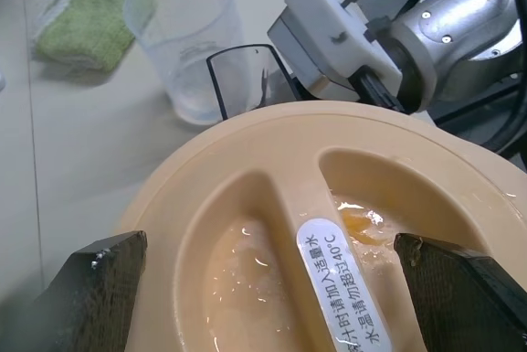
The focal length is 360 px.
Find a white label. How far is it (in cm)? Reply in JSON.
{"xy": [345, 294], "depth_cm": 9.1}
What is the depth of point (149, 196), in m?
0.112
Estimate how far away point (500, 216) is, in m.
0.101
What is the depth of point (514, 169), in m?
0.110
